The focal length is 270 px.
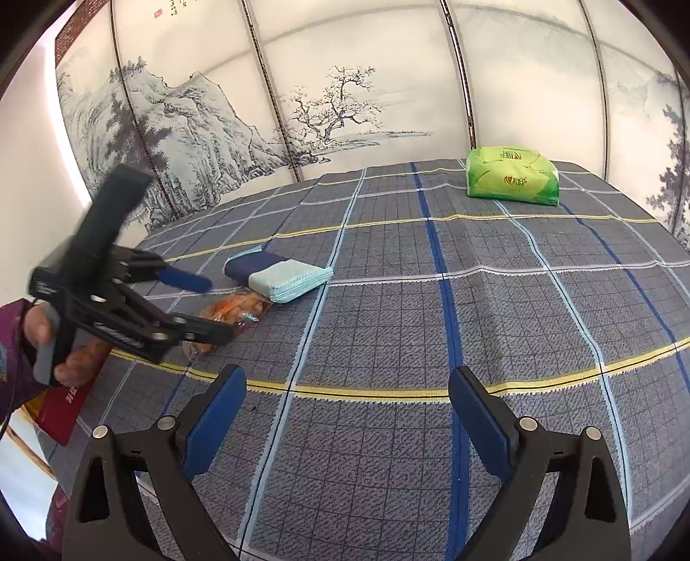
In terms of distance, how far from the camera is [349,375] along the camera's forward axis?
16.4cm

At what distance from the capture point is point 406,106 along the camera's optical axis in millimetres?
533

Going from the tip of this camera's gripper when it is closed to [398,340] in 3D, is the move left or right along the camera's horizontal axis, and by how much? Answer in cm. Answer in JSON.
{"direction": "right", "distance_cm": 3.5}

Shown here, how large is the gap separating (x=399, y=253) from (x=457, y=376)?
17.6 centimetres

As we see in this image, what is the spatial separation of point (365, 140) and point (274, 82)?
30.9cm

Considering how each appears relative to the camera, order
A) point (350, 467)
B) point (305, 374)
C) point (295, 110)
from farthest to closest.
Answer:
point (295, 110), point (305, 374), point (350, 467)

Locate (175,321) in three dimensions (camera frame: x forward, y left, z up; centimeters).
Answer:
(15.1, 11.4, -2.0)

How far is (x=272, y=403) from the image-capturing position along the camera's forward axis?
0.520 feet

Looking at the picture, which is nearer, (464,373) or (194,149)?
(464,373)

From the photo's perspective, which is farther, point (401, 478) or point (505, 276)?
point (505, 276)

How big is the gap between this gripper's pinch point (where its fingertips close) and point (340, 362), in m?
0.046

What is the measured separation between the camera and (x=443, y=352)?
15.9 centimetres

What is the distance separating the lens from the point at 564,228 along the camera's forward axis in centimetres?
22.5

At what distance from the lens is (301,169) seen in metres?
0.698

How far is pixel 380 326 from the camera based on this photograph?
0.190 m

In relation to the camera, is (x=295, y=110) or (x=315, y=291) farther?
(x=295, y=110)

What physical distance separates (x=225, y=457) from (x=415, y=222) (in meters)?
0.297

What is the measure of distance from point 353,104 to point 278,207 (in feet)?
1.184

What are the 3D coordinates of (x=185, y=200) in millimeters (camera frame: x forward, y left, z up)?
(775, 566, 323)

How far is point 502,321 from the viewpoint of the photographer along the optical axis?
0.163 metres

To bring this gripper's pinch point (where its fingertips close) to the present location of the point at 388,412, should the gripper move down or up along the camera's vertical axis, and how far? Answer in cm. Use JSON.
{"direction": "down", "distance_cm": 3.1}

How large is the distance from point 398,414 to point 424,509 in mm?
58

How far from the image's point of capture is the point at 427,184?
0.392m

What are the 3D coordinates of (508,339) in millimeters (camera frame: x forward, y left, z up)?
(151, -108, -31)

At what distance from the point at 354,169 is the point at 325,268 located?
0.512 m

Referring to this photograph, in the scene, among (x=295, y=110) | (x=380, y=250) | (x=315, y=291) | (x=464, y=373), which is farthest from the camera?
(x=295, y=110)

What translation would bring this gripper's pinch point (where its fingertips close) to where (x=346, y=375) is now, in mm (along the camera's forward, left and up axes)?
(35, 0, -17)
